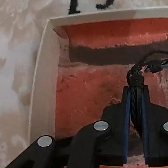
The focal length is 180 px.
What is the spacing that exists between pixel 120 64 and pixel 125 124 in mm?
82

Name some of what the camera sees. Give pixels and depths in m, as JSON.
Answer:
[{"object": "shallow white-rimmed tray", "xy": [42, 65], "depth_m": 0.143}]

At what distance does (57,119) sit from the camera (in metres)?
0.15

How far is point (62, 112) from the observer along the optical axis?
15.6 centimetres

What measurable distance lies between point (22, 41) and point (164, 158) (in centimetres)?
18.9

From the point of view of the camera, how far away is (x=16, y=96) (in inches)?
7.06

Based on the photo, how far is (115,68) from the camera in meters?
0.15

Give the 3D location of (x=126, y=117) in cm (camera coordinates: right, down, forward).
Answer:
(2.0, 1.6, 8.6)

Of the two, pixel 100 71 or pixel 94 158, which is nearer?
pixel 94 158

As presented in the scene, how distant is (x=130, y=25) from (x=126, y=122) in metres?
0.09

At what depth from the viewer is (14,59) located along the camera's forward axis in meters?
0.20

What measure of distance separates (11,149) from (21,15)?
0.16 metres

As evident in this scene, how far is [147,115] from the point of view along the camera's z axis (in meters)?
0.09

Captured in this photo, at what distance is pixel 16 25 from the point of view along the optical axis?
0.21 metres

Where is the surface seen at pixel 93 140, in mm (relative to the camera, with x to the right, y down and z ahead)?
(3, 23, 72)

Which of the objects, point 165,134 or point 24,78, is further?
point 24,78

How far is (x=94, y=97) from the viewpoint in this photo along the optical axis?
15.1 centimetres

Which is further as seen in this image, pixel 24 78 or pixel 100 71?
pixel 24 78
